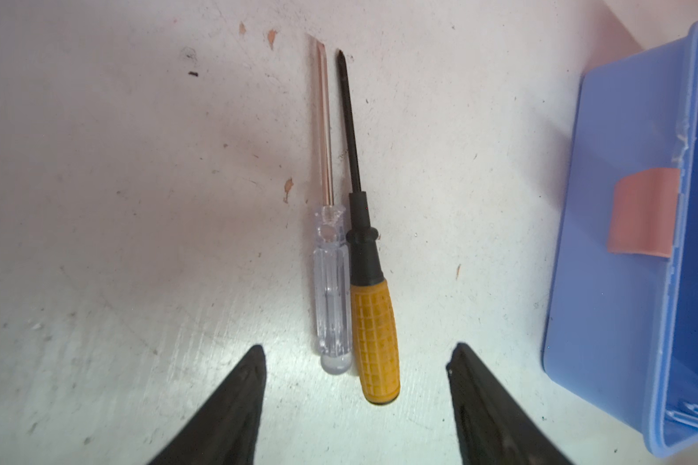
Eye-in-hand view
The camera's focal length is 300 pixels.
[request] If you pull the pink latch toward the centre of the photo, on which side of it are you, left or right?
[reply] left
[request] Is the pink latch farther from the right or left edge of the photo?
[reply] left
